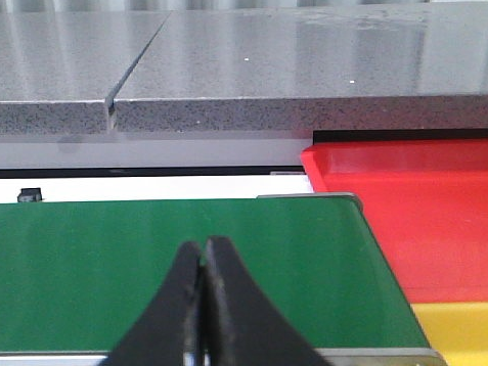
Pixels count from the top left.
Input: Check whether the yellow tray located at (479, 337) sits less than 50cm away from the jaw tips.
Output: yes
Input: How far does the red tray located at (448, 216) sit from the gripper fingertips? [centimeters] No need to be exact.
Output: Distance is 41cm.
